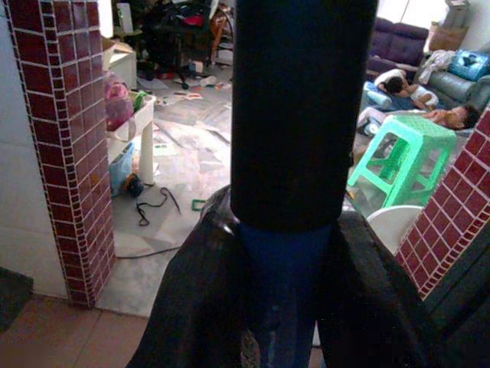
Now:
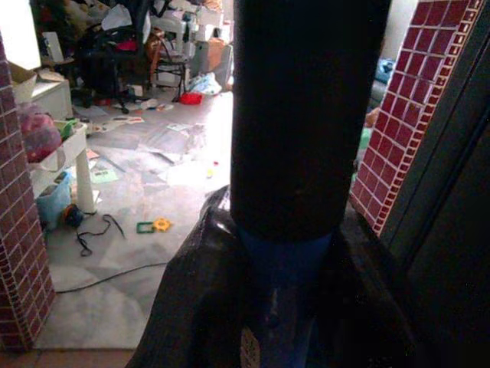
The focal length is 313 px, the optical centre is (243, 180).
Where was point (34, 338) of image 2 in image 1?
[96, 298]
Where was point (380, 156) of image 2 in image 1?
[480, 163]
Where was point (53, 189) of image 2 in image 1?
[120, 158]
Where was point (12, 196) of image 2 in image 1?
[91, 162]
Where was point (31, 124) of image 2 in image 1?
[110, 93]
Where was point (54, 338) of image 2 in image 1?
[113, 300]
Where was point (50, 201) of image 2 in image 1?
[115, 169]
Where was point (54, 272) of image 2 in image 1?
[116, 238]
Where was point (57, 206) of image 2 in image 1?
[120, 174]
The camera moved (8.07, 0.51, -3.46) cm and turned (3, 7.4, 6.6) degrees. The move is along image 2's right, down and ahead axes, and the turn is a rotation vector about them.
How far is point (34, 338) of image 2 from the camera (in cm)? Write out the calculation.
In image 1: (96, 298)
Lens distortion: small
Corrected for the turn = (96, 298) rotated by (-3, -7.4, -6.6) degrees = (56, 347)
Parallax in x = 56 − 34 = 22 px
Pixels from centre = 56 − 243 = -187 px
Depth = (focal length × move right − pixels from centre × move ahead) ÷ parallax = (313 × 8.07 − (-187) × (-3.46)) ÷ 22 = (2525.91 − 647.02) ÷ 22 = 1878.89 ÷ 22 = 85.4 cm
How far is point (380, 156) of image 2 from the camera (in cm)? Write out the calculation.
In image 1: (480, 163)
Lens distortion: small
Corrected for the turn = (480, 163) rotated by (-3, -7.4, -6.6) degrees = (419, 157)
Parallax in x = 419 − 380 = 39 px
Pixels from centre = 419 − 243 = 176 px
Depth = (focal length × move right − pixels from centre × move ahead) ÷ parallax = (313 × 8.07 − 176 × (-3.46)) ÷ 39 = (2525.91 − (-608.96)) ÷ 39 = 3134.87 ÷ 39 = 80.4 cm
